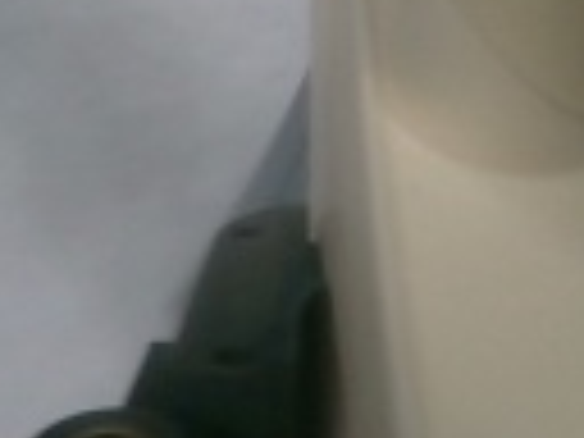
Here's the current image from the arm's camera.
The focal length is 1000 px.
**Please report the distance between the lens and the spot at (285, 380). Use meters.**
~0.079 meters.

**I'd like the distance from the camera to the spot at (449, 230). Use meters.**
~0.086 meters.

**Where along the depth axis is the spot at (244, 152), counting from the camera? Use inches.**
~7.8 inches.

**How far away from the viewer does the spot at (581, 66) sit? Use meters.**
~0.089 meters.

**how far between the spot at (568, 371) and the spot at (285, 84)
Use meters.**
~0.137 meters.

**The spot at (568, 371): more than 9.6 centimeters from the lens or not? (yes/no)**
No.

